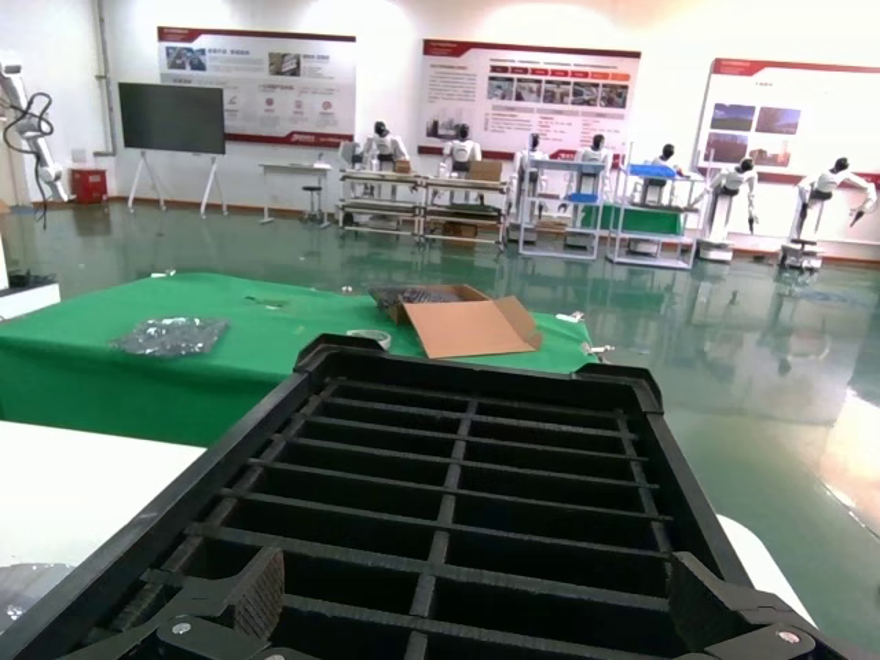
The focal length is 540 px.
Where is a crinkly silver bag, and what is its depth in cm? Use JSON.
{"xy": [172, 334], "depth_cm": 88.8}
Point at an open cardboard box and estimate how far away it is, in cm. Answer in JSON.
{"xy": [462, 322], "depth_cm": 104.6}
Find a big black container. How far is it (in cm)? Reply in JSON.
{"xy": [453, 481], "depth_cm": 38.8}
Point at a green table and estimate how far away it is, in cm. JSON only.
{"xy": [84, 343], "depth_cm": 86.7}
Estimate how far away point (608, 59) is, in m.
5.895
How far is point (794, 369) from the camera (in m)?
3.369
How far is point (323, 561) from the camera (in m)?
0.305
